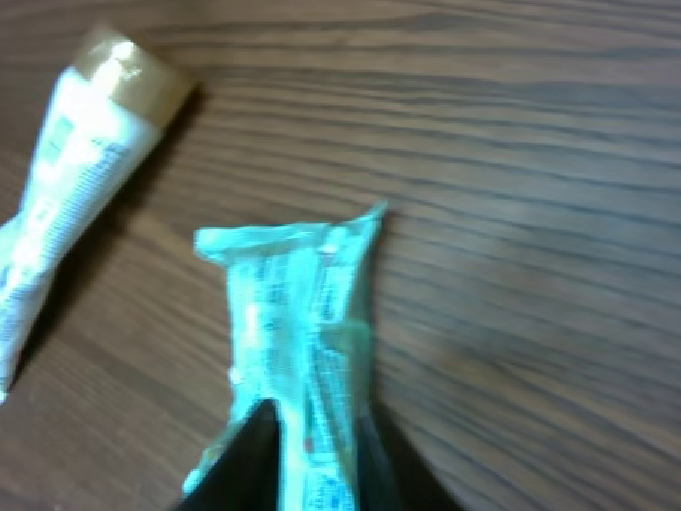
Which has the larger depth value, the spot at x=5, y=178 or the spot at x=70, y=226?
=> The spot at x=5, y=178 is farther.
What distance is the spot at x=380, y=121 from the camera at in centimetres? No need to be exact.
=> Somewhere near 20 cm.
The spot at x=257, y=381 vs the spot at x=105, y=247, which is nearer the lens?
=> That's the spot at x=257, y=381.
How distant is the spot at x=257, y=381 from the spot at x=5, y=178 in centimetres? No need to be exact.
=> Approximately 22 cm.
